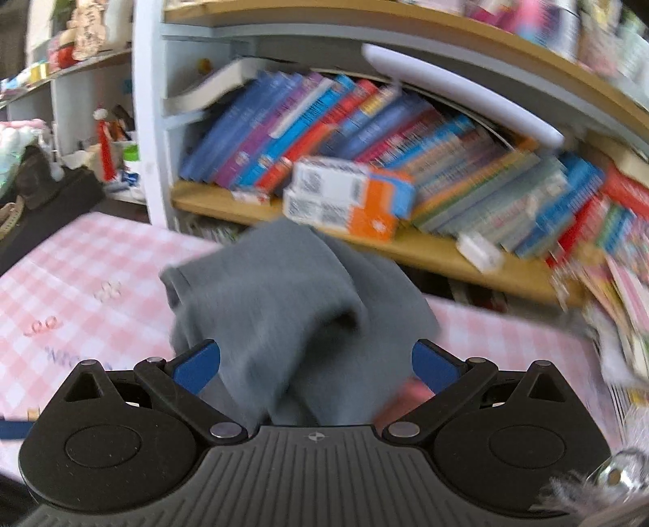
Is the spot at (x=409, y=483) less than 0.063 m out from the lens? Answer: Yes.
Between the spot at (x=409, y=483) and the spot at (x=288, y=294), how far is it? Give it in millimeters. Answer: 135 mm.
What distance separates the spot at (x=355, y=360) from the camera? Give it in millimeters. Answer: 193 mm.
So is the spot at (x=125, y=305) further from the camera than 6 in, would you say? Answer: Yes.
